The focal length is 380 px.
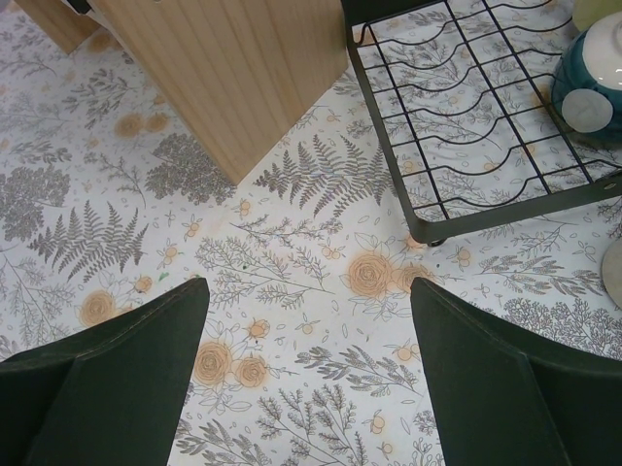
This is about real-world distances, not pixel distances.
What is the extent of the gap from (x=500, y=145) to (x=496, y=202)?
6.4 centimetres

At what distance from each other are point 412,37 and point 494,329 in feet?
1.412

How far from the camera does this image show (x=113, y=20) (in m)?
0.232

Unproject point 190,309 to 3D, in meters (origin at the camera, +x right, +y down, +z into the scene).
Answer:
(-0.040, 0.024, 0.128)

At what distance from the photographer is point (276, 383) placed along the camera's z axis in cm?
34.3

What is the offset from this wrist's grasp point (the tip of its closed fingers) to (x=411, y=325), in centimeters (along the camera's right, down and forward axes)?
(9.0, 6.0, 19.0)

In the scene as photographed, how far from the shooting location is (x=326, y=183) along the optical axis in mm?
406

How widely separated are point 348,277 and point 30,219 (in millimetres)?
400

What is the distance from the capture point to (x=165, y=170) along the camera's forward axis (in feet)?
1.489

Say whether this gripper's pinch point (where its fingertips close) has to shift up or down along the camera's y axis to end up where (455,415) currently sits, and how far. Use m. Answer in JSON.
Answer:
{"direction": "down", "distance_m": 0.029}

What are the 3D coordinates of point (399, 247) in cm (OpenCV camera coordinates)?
(8.5, 0.9, 36.7)

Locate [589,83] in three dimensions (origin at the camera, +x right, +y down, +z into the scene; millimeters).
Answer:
(231, -128, 313)

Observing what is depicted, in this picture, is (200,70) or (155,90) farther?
(155,90)

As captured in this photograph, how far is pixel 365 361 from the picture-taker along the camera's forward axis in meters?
0.336

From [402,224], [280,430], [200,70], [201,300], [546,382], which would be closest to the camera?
[546,382]

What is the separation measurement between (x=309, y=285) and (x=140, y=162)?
0.267 meters

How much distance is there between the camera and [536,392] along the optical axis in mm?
65

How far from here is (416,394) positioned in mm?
319

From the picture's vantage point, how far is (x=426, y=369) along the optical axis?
0.130m

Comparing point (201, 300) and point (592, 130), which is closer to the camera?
point (201, 300)

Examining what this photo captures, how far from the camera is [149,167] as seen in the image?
46.0 cm

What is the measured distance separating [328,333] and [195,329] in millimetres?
231

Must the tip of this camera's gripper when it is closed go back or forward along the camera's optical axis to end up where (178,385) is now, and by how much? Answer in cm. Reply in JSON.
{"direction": "back", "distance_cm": 3.3}

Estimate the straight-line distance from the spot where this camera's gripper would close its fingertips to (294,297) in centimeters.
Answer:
22.3

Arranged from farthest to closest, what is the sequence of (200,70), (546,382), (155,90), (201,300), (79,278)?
(155,90) > (79,278) > (200,70) > (201,300) > (546,382)

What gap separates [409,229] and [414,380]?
130mm

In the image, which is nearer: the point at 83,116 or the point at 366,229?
the point at 366,229
